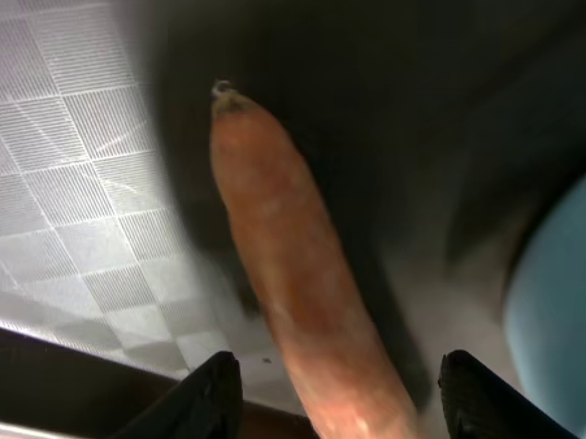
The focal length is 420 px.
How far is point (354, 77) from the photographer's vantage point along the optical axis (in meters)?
0.079

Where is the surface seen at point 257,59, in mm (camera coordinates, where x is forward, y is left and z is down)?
(76, 6, -28)

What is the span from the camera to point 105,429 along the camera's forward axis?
106mm

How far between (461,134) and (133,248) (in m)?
0.075

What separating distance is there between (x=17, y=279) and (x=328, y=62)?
0.257ft

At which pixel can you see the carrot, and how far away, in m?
[295,261], 0.081 m

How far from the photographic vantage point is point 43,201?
86mm

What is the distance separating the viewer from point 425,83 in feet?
0.266

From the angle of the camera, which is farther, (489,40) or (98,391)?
(98,391)

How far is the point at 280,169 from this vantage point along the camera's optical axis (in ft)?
0.250

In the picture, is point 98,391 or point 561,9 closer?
point 561,9

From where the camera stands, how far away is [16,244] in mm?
90

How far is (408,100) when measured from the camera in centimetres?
8.2

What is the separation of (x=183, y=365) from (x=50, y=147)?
0.209ft

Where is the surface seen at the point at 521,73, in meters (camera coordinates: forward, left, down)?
(0.082, -0.047, -0.030)

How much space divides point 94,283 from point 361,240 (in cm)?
6.1

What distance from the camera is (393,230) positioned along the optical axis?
0.099m
